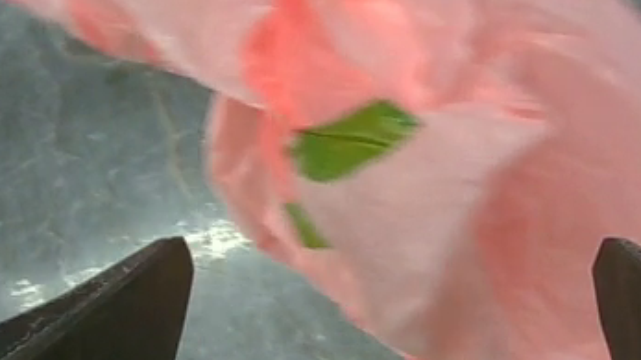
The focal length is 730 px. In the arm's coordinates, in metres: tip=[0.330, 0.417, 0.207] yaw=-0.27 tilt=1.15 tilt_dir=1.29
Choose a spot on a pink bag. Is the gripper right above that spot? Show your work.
Pink bag: pixel (447, 113)
Spot straight below the gripper: (389, 324)
Gap right in the image ≈ 0.011 m
Gap up in the image ≈ 0.028 m
Image right, in the arm's axes = (cos(yaw), sin(yaw)) = (cos(-0.27), sin(-0.27)) = (0.964, -0.267)
Image up, in the arm's axes = (-sin(yaw), cos(yaw)) = (0.267, 0.964)
Move = gap right × image right + gap up × image up = 0.011 × (0.964, -0.267) + 0.028 × (0.267, 0.964) = (0.018, 0.024) m
Target = tip + move = (0.330, 0.417) + (0.018, 0.024) = (0.348, 0.441) m
Distance to move = √(0.018² + 0.024²) = 0.030 m
Lined up (within 0.02 m)? 0.030 ≥ 0.02, so no
